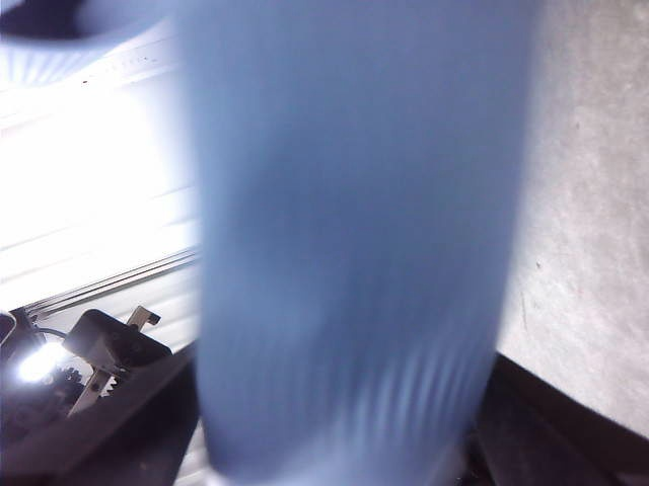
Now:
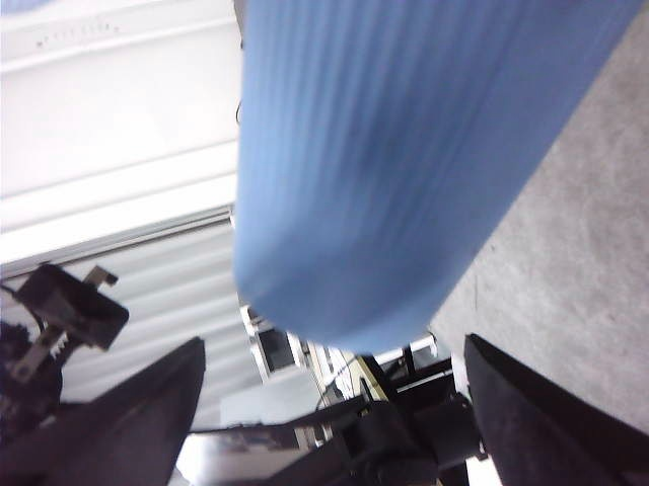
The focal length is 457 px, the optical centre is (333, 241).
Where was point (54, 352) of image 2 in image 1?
[103, 395]
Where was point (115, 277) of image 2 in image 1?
[157, 316]
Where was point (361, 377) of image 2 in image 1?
hidden
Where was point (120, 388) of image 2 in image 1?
on the gripper
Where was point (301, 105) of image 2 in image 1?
moved
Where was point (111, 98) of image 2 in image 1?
[154, 127]
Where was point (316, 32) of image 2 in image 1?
moved
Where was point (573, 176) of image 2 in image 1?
[618, 192]
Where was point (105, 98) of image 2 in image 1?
[149, 128]
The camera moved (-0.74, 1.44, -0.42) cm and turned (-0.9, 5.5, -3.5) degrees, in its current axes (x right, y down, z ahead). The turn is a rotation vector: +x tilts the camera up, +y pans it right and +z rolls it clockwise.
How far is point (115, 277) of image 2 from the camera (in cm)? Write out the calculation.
Match in image 1: (157, 316)
Lens distortion: small
Without the rotation = (157, 316) rotated by (0.9, -5.5, 3.5) degrees = (101, 299)
Parallax in y = 299 - 277 = 22 px
Pixels from centre = 299 - 241 = 58 px
Depth = (focal length * move down - pixels from centre * move ahead) / parallax = (457 * 1.44 - 58 * (-0.42)) / 22 = (658.08 - (-24.36)) / 22 = 682.44 / 22 = 31.0 cm
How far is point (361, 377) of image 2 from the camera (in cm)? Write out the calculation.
Match in image 1: hidden, so can't triangulate
Estimated depth ≈ 112.7 cm
